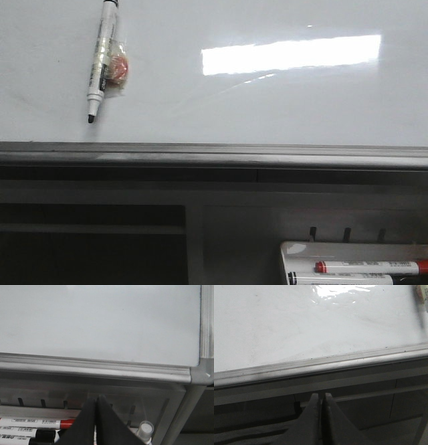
The board located at (88,316) — how far ahead of the fingertips along the approach axis? Answer: approx. 4.8 inches
From the jaws, how far left or right is the board located at (88,316)? Answer: left by 0.3 inches
